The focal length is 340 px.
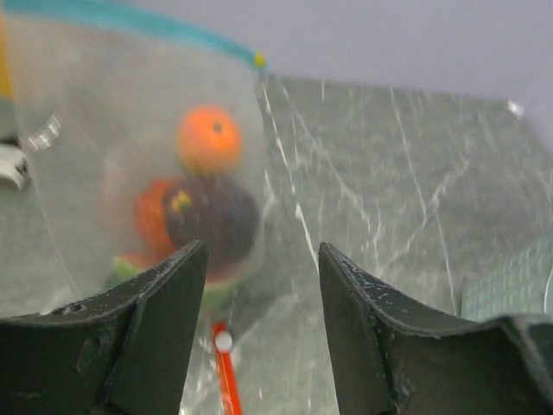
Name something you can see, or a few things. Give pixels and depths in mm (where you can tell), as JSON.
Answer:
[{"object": "small orange toy fruit", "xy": [208, 138]}, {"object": "dark maroon toy fruit", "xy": [212, 220], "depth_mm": 262}]

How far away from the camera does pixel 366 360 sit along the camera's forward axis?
0.081 metres

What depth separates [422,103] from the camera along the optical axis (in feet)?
2.199

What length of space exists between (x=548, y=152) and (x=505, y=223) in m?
0.301

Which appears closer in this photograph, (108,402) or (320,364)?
(108,402)

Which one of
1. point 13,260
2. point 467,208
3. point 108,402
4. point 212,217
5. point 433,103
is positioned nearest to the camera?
point 108,402

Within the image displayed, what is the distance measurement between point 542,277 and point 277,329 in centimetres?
24.6

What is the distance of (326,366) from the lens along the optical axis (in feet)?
1.093

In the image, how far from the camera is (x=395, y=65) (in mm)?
628

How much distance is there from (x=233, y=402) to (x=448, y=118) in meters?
0.634

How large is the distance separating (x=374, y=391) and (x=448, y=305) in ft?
1.297

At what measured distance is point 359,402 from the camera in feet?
0.286

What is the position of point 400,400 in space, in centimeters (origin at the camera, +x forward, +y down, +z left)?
(6.4, 3.7, -2.4)

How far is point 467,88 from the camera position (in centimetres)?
72.0

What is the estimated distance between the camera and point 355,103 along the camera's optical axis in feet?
1.985

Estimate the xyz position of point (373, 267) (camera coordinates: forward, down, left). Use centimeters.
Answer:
(41.6, 7.1, -12.1)

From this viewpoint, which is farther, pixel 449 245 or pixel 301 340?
pixel 449 245

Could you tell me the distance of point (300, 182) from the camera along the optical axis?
461 mm
